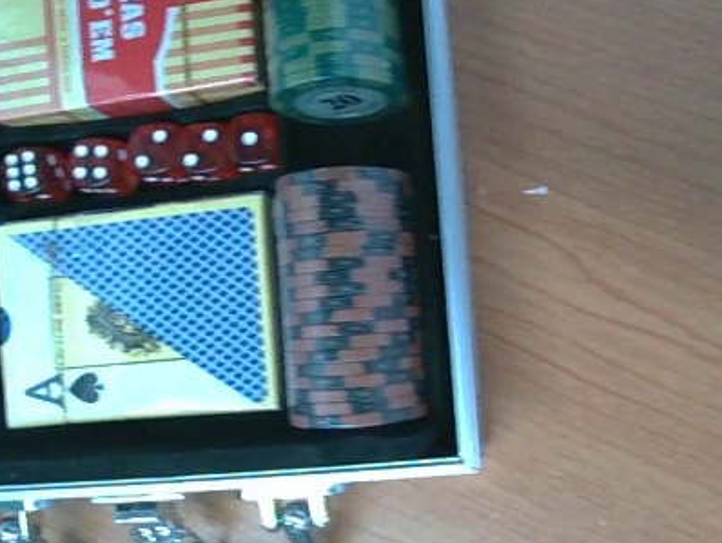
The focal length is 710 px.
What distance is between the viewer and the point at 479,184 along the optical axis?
0.748 ft

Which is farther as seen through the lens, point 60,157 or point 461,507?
point 60,157

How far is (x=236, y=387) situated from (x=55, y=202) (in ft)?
0.29

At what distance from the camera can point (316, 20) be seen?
0.20 m

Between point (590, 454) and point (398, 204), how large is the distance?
0.10m

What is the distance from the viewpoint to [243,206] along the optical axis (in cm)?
21.8

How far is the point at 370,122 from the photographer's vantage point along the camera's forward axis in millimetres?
222

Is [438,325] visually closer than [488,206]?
Yes

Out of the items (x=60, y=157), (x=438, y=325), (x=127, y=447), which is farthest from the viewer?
(x=60, y=157)

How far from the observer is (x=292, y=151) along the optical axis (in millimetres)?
233

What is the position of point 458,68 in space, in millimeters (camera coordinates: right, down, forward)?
(32, -65, 234)

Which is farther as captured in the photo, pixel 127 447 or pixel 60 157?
pixel 60 157

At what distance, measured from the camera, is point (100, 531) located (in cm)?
24.8

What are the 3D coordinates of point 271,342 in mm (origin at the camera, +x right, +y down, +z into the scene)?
(-26, 21, 212)

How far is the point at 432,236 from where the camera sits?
20.1cm

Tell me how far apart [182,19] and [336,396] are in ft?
0.41

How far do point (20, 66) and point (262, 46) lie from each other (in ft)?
0.26

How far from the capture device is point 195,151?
230mm

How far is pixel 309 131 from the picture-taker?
233mm

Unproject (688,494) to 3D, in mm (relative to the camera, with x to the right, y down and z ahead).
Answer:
(100, 68, 203)

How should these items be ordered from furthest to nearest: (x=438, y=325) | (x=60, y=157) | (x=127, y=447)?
1. (x=60, y=157)
2. (x=127, y=447)
3. (x=438, y=325)

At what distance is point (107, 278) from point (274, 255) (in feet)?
0.17

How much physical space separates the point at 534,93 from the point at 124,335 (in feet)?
0.48
